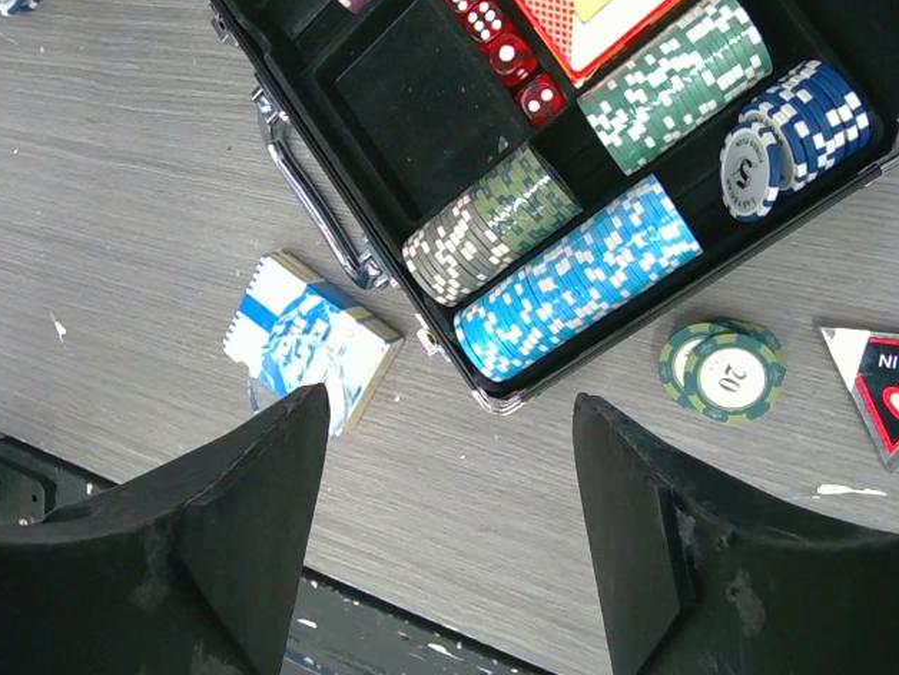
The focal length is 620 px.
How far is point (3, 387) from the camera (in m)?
0.474
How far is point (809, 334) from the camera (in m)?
0.276
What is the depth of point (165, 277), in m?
0.401
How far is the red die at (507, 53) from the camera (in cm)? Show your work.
Real size ≈ 2.2 cm
Endpoints: (496, 38), (526, 78)
Apparent size = √((526 − 496)² + (78 − 38)²) = 50 px
Depth = focal length × real size / apparent size = 620 × 2.2 / 50 = 27.3 cm
